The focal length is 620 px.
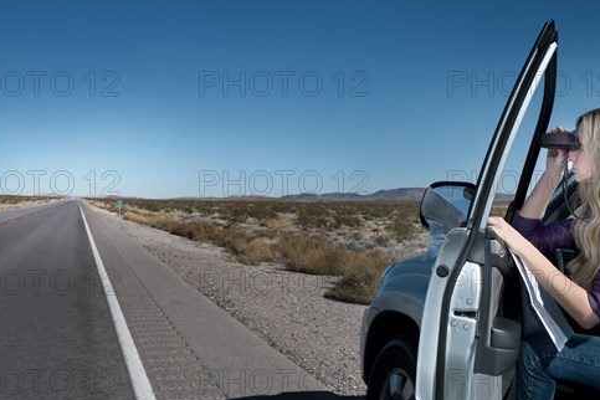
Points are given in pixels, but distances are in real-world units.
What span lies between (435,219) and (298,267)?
493 inches

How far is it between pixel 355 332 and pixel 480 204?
5.99 meters

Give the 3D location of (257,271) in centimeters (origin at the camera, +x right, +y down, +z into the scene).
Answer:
(-106, 180, 1559)

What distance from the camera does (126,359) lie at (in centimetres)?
634

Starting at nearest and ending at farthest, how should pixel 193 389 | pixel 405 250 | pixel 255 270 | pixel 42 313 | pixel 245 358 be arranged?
pixel 193 389, pixel 245 358, pixel 42 313, pixel 255 270, pixel 405 250

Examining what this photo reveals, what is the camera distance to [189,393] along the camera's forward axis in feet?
17.1

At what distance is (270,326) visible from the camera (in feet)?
27.8

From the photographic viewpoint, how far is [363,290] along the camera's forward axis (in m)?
11.0

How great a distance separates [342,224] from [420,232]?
11029mm

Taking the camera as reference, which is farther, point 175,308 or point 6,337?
point 175,308

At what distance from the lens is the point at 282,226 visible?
1401 inches

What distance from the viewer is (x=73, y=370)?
5.96 meters

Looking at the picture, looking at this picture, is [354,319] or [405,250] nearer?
[354,319]

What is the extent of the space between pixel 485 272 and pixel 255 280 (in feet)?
37.6

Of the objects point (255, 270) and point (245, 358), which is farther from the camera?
point (255, 270)

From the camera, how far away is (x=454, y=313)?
8.28 ft

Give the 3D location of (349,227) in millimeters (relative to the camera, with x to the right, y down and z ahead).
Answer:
(3242, 1828, 40223)

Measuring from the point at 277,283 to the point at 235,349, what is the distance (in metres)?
6.29

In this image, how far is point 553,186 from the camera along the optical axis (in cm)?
277

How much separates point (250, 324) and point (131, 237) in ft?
66.0

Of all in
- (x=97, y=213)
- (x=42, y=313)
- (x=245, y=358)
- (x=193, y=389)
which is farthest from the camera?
(x=97, y=213)

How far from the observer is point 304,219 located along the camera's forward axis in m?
46.9

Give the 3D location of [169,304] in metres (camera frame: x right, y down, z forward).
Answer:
(-2.09, 1.68, 9.95)
